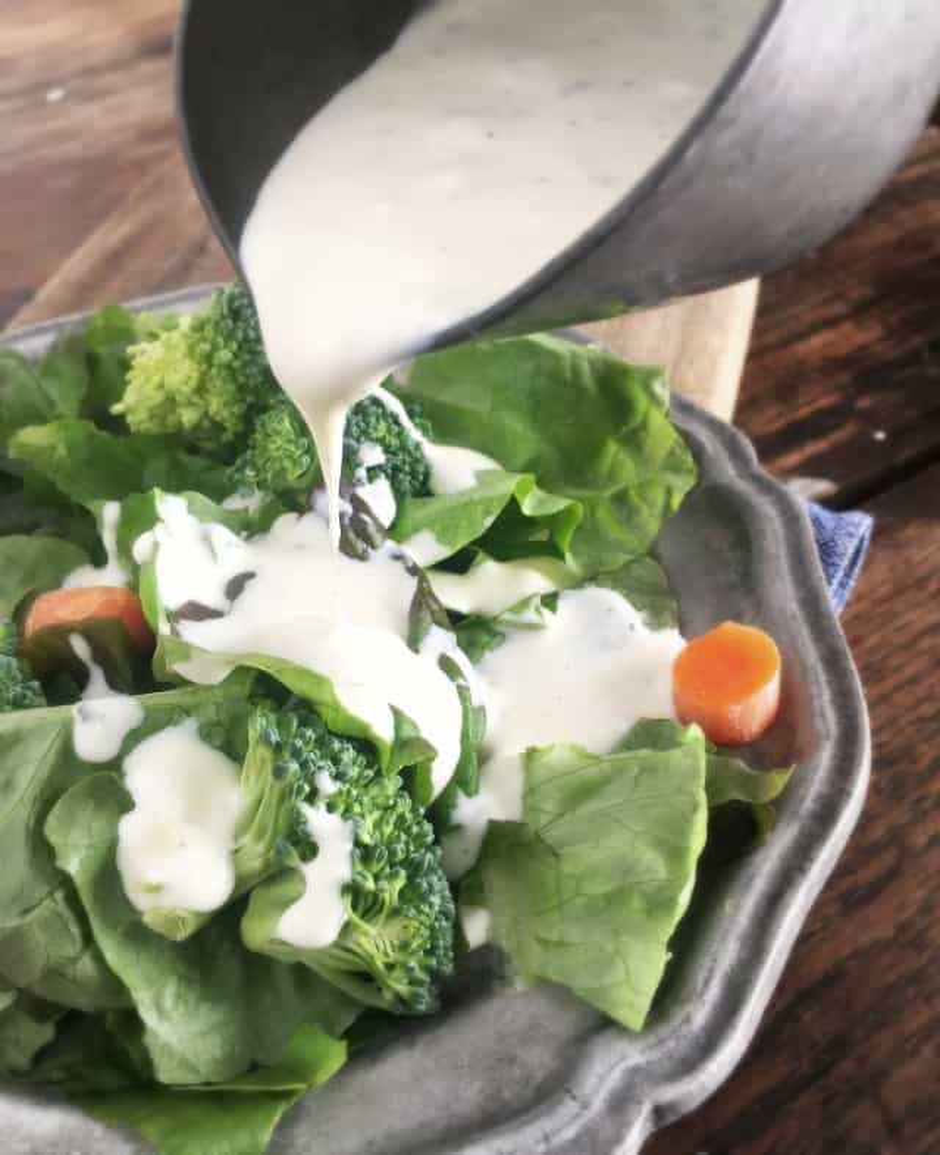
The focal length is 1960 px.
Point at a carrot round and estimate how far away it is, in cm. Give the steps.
Pixel: (90, 612)
Opposite edges: (30, 607), (146, 619)
Size in the image = √((146 − 30)² + (619 − 607)²) = 117 px
Physical size ≈ 2.3 cm
Distance from the camera = focal length × physical size ÷ size in the image = 1960 × 2.3 ÷ 117 = 38.5 cm
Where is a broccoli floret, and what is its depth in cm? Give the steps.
Pixel: (382, 866)
Opposite edges: (306, 710), (429, 1010)
Size in the image = √((429 − 306)² + (1010 − 710)²) = 324 px
Physical size ≈ 5.9 cm
Distance from the camera = focal length × physical size ÷ size in the image = 1960 × 5.9 ÷ 324 = 35.7 cm
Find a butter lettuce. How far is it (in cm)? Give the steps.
Pixel: (608, 861)
Opposite edges: (526, 979), (696, 726)
Size in the image = √((696 − 526)² + (979 − 726)²) = 305 px
Physical size ≈ 5.7 cm
Distance from the camera = focal length × physical size ÷ size in the image = 1960 × 5.7 ÷ 305 = 36.6 cm
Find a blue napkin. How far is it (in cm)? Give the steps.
Pixel: (840, 548)
Opposite edges: (836, 513), (843, 609)
Size in the image = √((843 − 836)² + (609 − 513)²) = 96 px
Physical size ≈ 2.2 cm
Distance from the camera = focal length × physical size ÷ size in the image = 1960 × 2.2 ÷ 96 = 44.9 cm
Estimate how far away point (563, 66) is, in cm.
33.5
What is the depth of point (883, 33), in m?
0.271
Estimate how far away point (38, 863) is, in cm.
35.8
